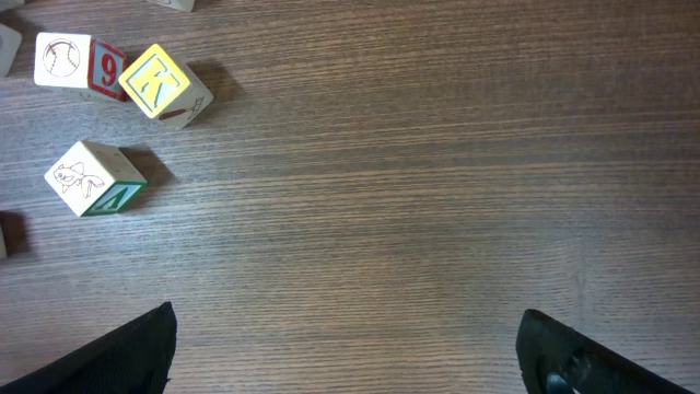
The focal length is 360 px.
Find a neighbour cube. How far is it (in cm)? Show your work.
Location: (79, 65)
Edge pixels: (79, 93), (83, 35)
Size in the image = sqrt((83 - 79)**2 + (93 - 35)**2) = 58 px
Real size ~ 3.1 cm
Distance = focal length * real size / size in the image = 360 * 3.1 / 58 = 19.2 cm
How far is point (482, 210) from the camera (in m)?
0.209
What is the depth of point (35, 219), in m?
0.223
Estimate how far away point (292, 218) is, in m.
0.214
